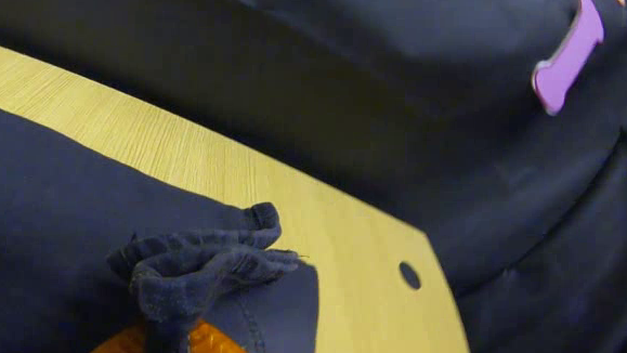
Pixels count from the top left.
(1) Could you check which is nearer to the camera, the point at (x=64, y=89) or the point at (x=74, y=222)? Answer in a sentence.
Solution: Pretty sure it's the point at (x=74, y=222).
(2) The point at (x=3, y=38) or the point at (x=469, y=174): which one is farther away from the camera? Tell me briefly.
Solution: Looks like the point at (x=469, y=174).
(3) From the camera's point of view, is the point at (x=93, y=259) or the point at (x=76, y=30) farther away? Answer in a sentence.
Solution: It would be the point at (x=76, y=30).
(4) Guess how far the point at (x=365, y=101) is from the lens. Tell me briefly.
Solution: Maybe 43.4 centimetres.
